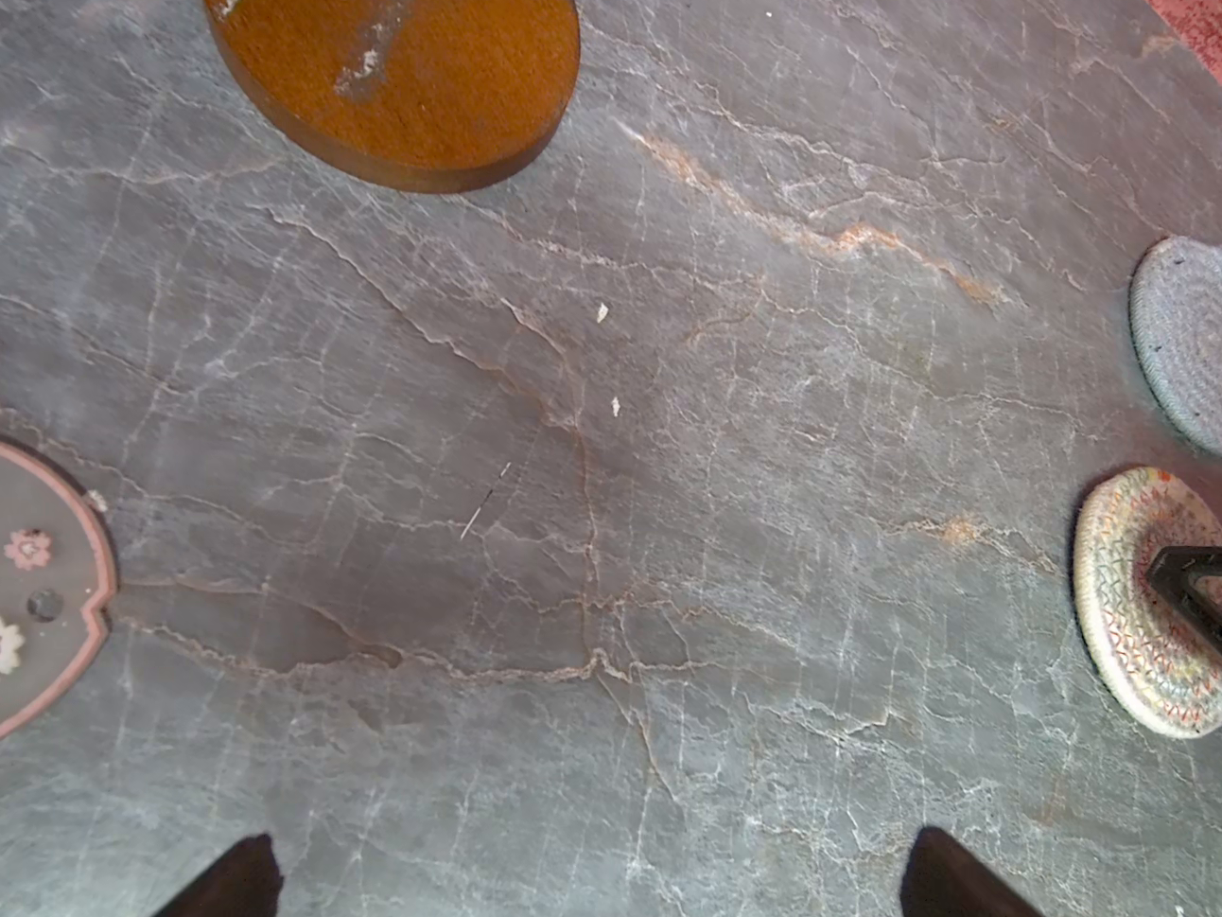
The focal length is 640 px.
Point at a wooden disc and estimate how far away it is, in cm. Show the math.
Position in the image: (399, 48)
Opposite edges: (228, 66), (577, 66)
Apparent size = 577 − 228 = 349 px
Actual size ≈ 10.1 cm
Distance = focal length × actual size / apparent size = 640 × 10.1 / 349 = 18.5 cm
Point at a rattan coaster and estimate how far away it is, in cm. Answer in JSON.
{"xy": [1143, 514], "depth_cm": 26.8}
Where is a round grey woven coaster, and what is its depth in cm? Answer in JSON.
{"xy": [1206, 336], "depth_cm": 30.9}
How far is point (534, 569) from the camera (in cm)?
18.3
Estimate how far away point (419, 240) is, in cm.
18.9
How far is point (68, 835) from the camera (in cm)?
13.8
